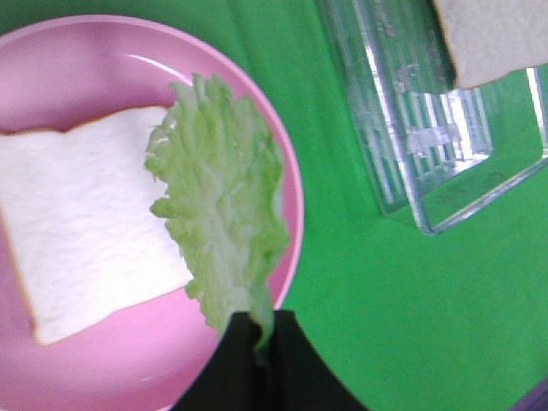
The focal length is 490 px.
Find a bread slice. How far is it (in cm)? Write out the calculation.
Location: (81, 224)
Endpoints: (72, 130), (125, 307)
Size in pixels = sqrt((125 - 72)^2 + (307 - 130)^2) = 185 px
Real size: about 9.4 cm
Distance from the camera = focal length * real size / size in pixels = 490 * 9.4 / 185 = 24.9 cm
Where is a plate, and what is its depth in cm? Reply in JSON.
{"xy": [41, 58], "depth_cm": 24.5}
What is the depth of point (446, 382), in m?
0.417
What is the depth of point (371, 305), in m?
0.371
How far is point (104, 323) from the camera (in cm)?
27.6
